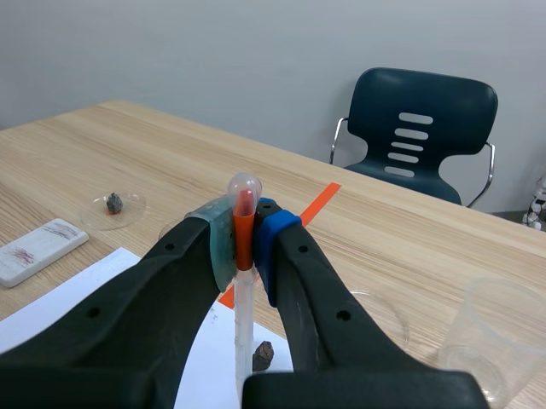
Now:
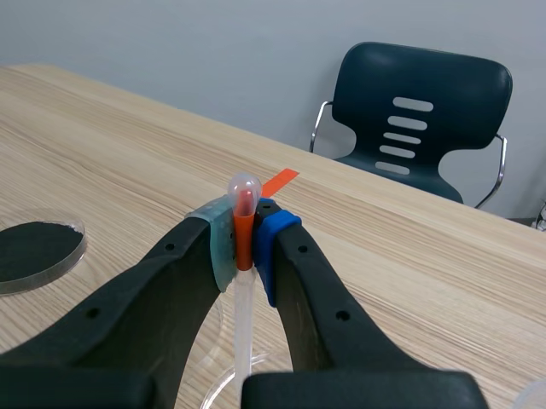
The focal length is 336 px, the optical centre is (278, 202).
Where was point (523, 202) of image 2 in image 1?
[515, 197]
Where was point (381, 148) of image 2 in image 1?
[389, 155]
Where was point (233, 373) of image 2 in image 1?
hidden
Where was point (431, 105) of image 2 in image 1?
[431, 118]
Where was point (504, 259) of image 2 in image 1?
[481, 238]
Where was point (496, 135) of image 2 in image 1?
[485, 142]
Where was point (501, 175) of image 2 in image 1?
[490, 175]
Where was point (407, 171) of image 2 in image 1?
[412, 174]
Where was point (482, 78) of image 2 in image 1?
[472, 97]
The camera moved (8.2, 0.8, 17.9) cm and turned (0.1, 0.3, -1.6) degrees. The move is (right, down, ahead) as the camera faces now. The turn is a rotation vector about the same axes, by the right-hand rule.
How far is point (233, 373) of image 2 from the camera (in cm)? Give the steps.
Match in image 1: hidden, so can't triangulate
Depth by eye ≈ 20.3 cm
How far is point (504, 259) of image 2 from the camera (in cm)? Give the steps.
Match in image 1: (481, 238)
Lens distortion: small
With the camera's turn undone = (481, 238) rotated by (-0.1, -0.3, 1.6) degrees = (478, 244)
Parallax in x = 478 - 504 = -26 px
Pixels from centre = 478 - 278 = 200 px
Depth = (focal length × move right - pixels from centre × move ahead) / parallax = (336 × 8.2 - 200 × 17.9) / (-26) = (2755.2 - 3580) / (-26) = -824.8 / (-26) = 31.7 cm
